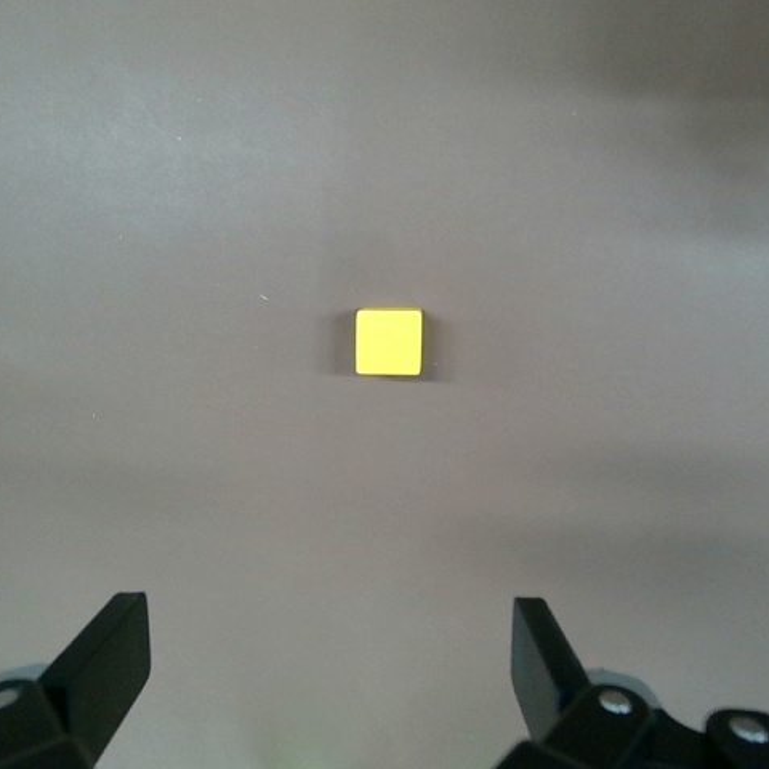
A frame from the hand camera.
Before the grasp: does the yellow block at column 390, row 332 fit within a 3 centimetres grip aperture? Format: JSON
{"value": false}

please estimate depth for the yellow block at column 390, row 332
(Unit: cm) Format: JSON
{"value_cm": 47.1}

